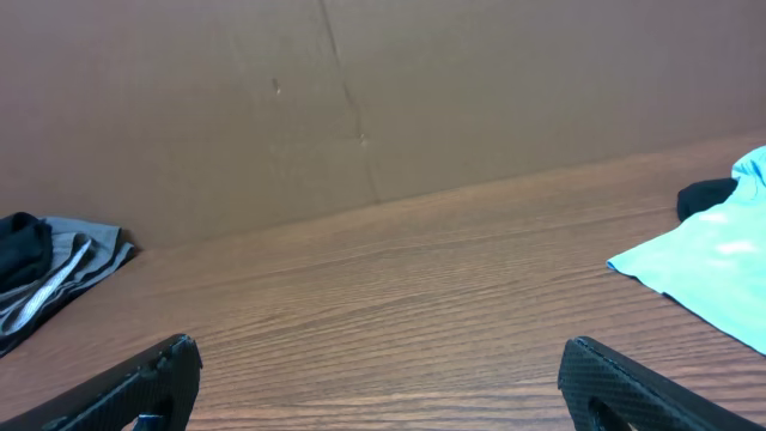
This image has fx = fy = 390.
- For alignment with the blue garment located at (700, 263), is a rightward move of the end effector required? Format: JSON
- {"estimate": true}
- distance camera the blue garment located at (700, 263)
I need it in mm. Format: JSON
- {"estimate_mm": 335}
